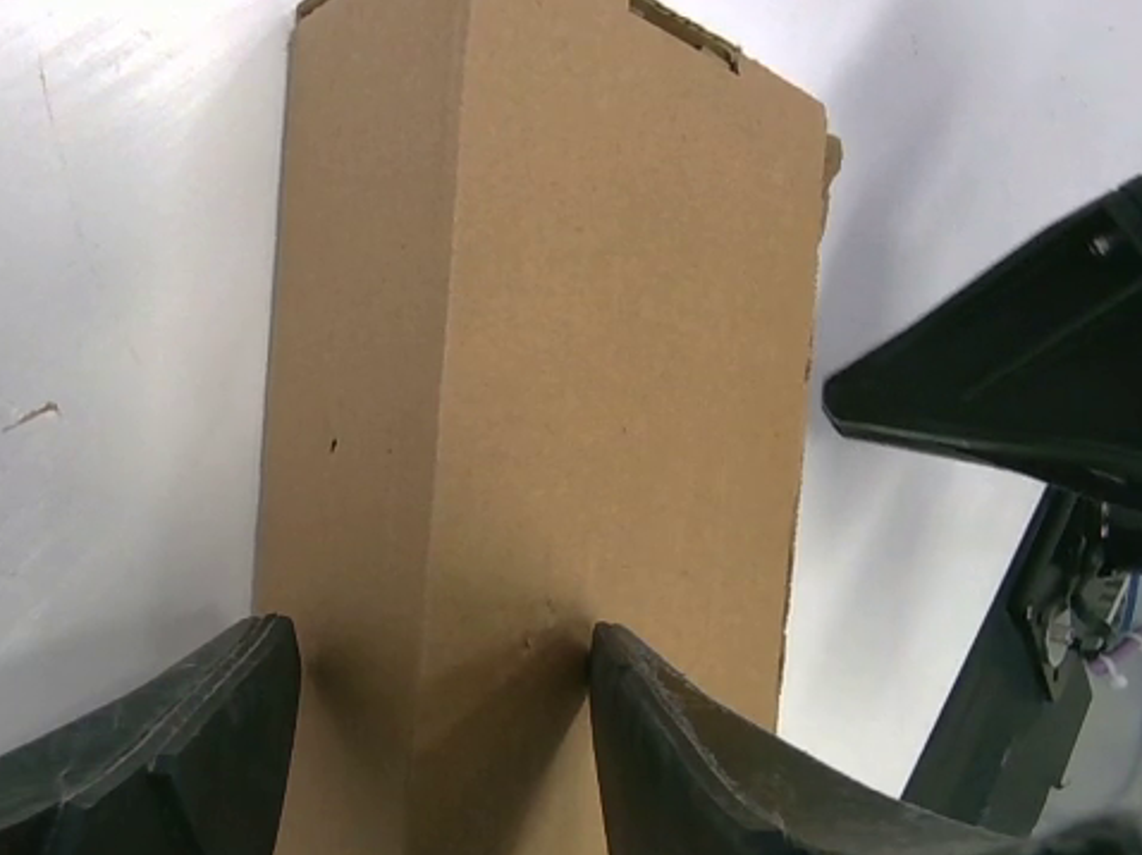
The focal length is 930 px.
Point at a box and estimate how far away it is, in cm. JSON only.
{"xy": [531, 309], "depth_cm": 13.5}
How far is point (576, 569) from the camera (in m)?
0.145
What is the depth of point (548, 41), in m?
0.134
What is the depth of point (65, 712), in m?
0.149
